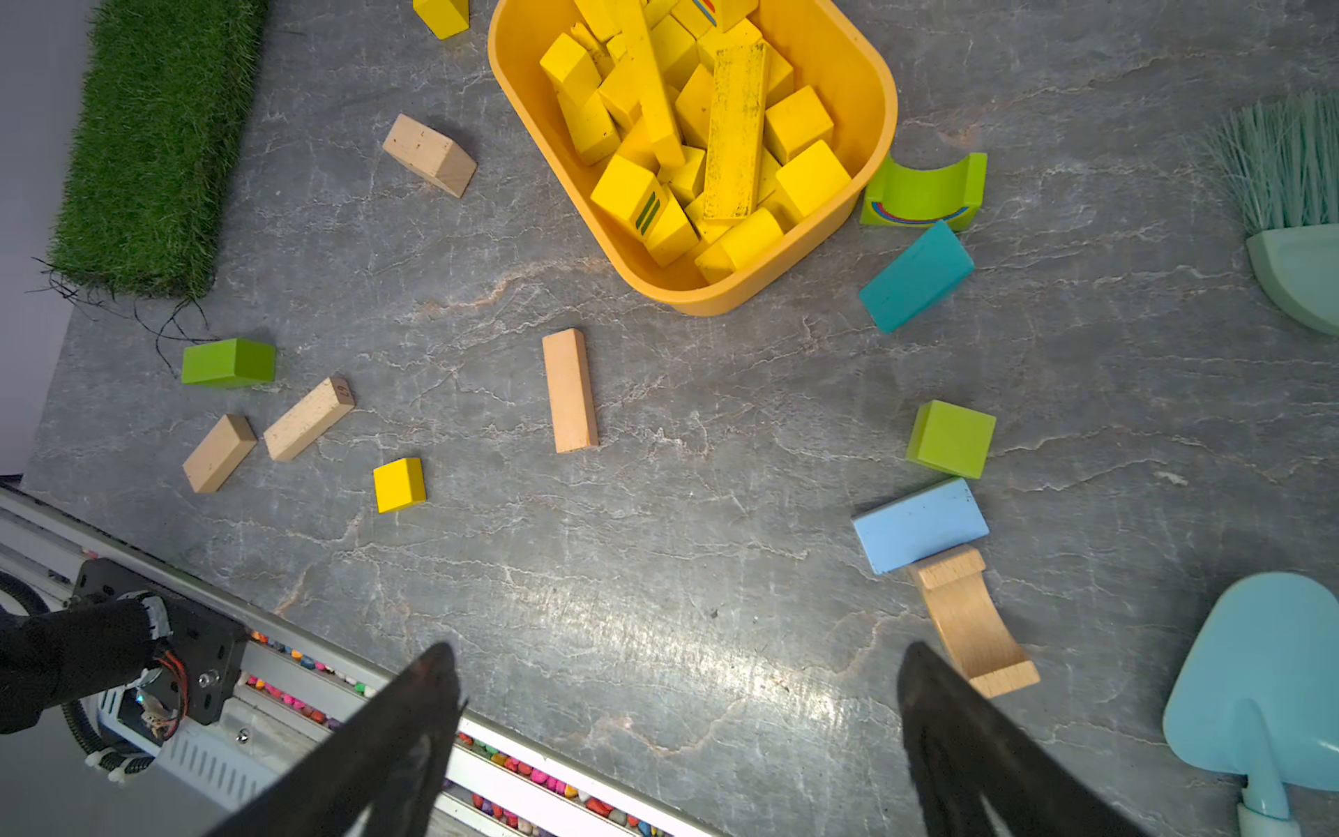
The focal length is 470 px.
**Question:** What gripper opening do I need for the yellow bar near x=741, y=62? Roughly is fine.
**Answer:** 32 millimetres

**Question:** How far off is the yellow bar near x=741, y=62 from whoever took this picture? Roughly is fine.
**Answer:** 278 millimetres

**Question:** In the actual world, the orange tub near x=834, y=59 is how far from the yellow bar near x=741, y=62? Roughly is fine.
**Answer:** 54 millimetres

